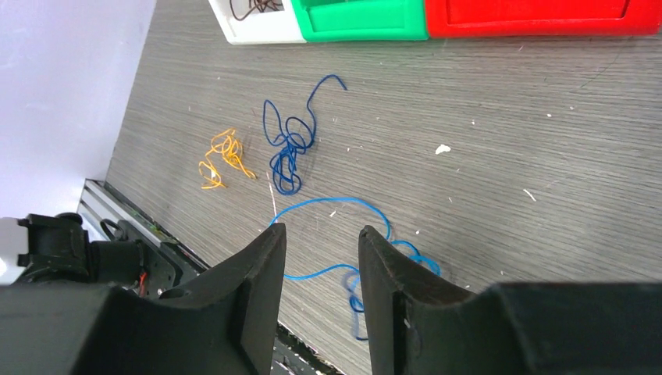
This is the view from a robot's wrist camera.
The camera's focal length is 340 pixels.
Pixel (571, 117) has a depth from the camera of two hundred millimetres.
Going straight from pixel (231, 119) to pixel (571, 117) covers three hundred thirty-seven millimetres.
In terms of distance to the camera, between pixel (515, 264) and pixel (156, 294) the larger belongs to pixel (156, 294).
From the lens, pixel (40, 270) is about three hundred fifty-two millimetres away.
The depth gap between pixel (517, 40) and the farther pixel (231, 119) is one hundred eighty-three millimetres.
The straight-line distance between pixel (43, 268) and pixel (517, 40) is four hundred eighty-four millimetres.
